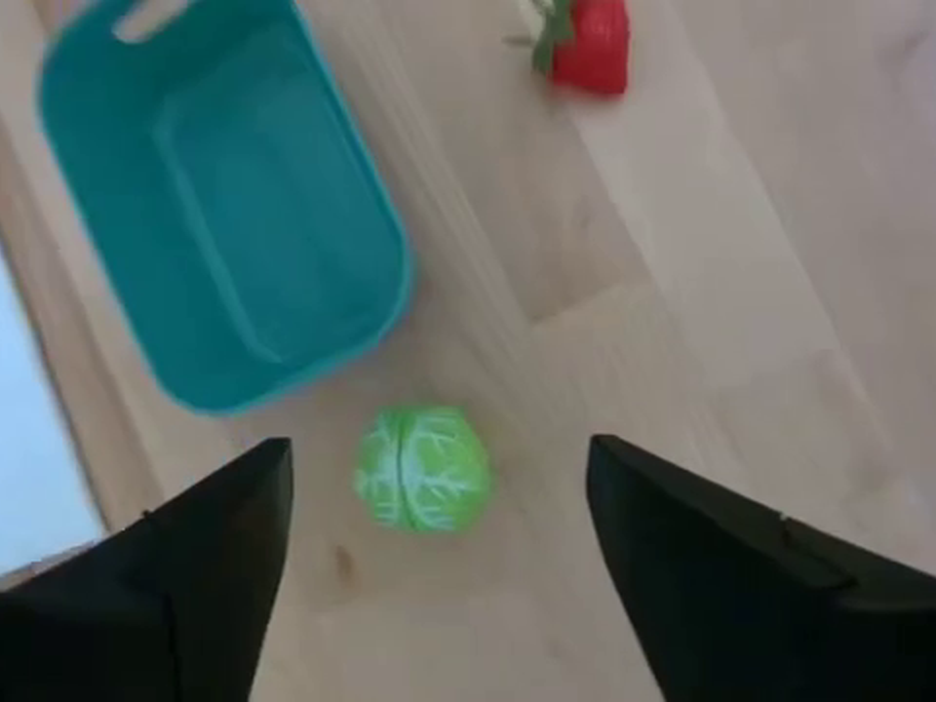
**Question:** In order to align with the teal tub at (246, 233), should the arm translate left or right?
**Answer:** left

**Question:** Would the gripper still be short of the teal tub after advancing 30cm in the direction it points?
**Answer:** no

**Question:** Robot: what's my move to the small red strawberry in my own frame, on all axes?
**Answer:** 5.7cm to the right, then 7.5cm up, then 13.5cm forward

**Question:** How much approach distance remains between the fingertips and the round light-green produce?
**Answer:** 9.6cm

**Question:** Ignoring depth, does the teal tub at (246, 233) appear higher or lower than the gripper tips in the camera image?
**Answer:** higher

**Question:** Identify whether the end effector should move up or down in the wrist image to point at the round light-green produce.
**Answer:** down

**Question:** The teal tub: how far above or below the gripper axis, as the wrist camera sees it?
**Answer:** 0.9cm up

